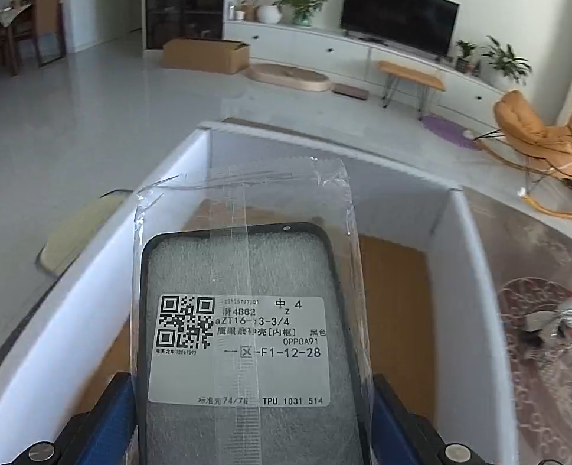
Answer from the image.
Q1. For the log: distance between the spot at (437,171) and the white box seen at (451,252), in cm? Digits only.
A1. 171.1

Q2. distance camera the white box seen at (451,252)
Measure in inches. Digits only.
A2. 13.9

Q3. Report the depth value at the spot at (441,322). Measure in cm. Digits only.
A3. 33.8

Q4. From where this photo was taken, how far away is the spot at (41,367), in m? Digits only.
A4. 0.182

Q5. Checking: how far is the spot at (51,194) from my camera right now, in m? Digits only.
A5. 1.440

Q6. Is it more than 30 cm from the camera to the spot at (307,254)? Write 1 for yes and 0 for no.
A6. 0

